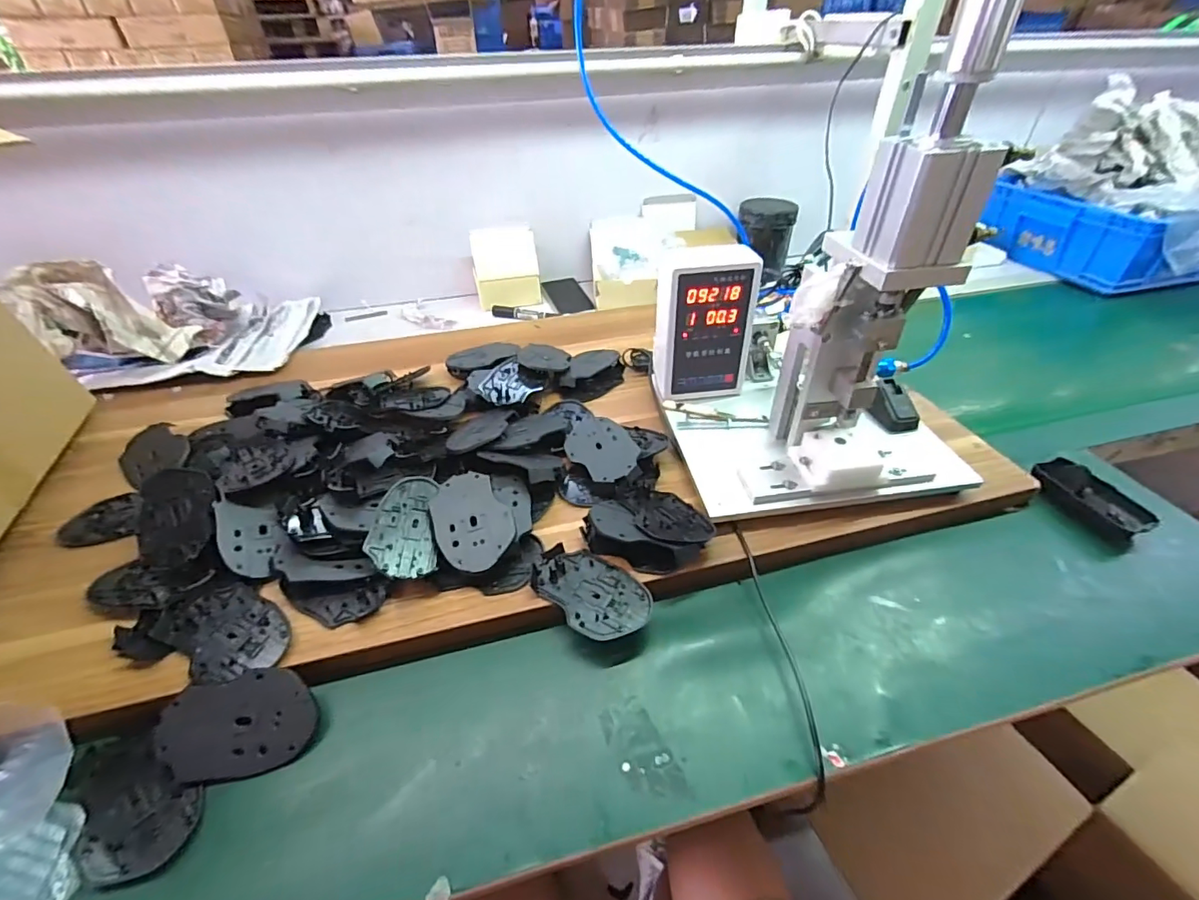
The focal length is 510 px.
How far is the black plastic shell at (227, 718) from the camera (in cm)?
39.7
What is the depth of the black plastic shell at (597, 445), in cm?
59.6
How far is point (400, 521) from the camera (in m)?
0.495
